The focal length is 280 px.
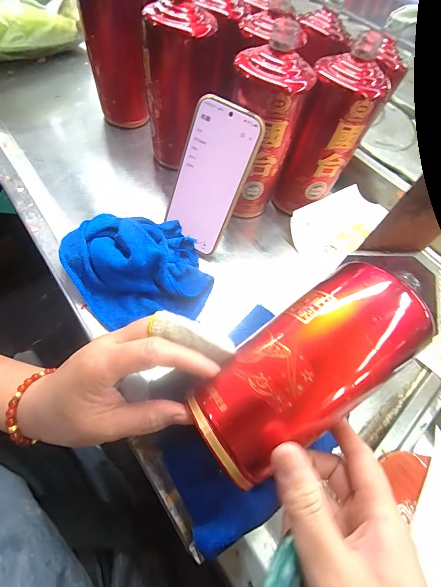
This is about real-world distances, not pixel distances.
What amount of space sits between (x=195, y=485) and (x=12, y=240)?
44.05 inches

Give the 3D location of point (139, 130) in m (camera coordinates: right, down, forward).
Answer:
(-0.140, -0.282, 0.478)

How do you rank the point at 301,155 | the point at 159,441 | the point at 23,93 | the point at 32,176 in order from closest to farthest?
1. the point at 159,441
2. the point at 301,155
3. the point at 32,176
4. the point at 23,93

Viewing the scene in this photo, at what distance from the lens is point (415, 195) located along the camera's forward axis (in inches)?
7.90

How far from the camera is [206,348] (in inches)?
7.55

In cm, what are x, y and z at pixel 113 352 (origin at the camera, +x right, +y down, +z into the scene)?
(-7.0, 3.8, 18.0)

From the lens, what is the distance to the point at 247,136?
0.275 m

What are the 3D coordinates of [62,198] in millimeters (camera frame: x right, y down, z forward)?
(-214, -128, 375)

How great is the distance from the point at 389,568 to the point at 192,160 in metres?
0.347

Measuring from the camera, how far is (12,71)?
50.5 cm

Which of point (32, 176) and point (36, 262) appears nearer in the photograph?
point (32, 176)

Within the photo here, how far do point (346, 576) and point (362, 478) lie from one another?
0.057 m

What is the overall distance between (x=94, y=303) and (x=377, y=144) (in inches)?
19.98

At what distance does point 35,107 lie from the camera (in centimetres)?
49.2

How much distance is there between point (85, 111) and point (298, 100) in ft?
1.891

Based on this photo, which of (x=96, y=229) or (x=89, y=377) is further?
(x=96, y=229)

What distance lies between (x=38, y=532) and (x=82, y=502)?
0.069 metres

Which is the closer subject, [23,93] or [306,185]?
[306,185]

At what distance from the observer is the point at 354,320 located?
196 mm

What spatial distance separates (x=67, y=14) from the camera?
52.1cm

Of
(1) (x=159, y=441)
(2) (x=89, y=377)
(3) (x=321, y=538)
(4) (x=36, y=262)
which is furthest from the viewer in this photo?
(4) (x=36, y=262)

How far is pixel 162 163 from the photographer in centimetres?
42.9

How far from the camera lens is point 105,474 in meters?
0.267
